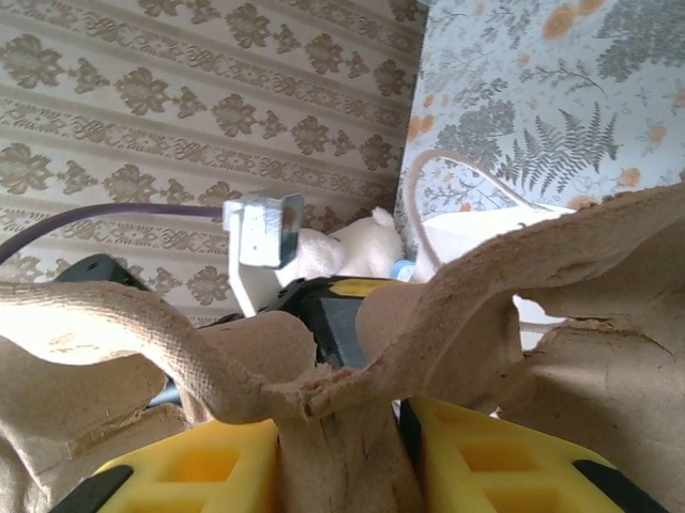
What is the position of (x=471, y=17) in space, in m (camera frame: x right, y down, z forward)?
(0.192, -0.364, 0.630)

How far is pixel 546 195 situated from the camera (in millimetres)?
486

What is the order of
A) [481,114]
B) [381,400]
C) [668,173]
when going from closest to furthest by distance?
[381,400] → [668,173] → [481,114]

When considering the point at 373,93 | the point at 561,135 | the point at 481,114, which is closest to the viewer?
the point at 561,135

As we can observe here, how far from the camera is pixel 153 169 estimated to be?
631 mm

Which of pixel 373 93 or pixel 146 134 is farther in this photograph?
pixel 373 93

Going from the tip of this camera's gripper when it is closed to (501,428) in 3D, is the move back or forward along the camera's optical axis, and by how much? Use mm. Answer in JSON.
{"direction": "back", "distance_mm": 20}

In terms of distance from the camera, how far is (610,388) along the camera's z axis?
9.9cm

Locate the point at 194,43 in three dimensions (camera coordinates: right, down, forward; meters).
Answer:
(-0.230, -0.324, 0.629)

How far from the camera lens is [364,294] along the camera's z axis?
0.766 ft

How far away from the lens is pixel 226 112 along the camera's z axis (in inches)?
26.26

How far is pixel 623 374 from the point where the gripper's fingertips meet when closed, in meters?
0.065

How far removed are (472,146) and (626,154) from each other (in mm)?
221

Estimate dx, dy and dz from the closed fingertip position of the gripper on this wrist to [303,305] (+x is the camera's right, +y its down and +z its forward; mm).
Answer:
(-25, -8, 146)

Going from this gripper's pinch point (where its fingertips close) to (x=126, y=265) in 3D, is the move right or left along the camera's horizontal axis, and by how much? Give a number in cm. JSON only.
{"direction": "left", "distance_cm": 33.5}

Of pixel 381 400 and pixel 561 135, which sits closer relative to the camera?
pixel 381 400

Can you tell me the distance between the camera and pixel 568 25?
48.1 cm

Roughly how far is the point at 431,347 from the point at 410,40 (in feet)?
2.803

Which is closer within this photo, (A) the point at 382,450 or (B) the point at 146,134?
(A) the point at 382,450

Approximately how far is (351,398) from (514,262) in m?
0.035

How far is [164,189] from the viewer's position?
64.3 centimetres

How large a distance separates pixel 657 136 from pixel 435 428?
442 mm

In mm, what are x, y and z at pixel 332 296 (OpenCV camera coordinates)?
(-7, 22, 233)

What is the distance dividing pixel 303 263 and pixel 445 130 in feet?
1.001

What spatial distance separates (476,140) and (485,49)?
0.439ft

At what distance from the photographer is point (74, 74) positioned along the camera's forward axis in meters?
0.568

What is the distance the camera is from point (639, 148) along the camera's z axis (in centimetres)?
40.0
